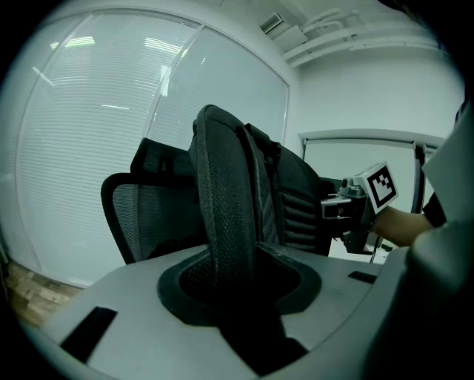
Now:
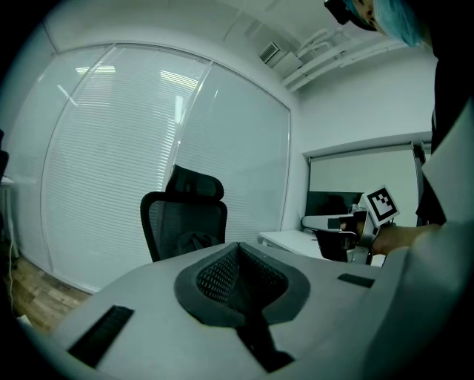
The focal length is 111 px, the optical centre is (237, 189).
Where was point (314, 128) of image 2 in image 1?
[314, 108]
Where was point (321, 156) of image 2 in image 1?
[318, 139]
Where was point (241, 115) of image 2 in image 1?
[233, 85]
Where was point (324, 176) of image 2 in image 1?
[319, 160]
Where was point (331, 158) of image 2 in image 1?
[328, 142]
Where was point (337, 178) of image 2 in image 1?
[332, 164]
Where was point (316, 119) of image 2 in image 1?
[317, 99]
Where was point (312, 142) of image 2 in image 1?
[311, 123]
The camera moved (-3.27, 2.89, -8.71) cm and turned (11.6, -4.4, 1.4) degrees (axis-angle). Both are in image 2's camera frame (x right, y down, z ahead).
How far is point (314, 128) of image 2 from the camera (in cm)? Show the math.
Same point in image 1: (314, 108)
Lens distortion: too large to triangulate
Depth by eye ≈ 135.5 cm
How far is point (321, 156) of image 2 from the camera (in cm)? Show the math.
Same point in image 1: (318, 139)
Lens distortion: too large to triangulate
Depth by eye ≈ 138.7 cm
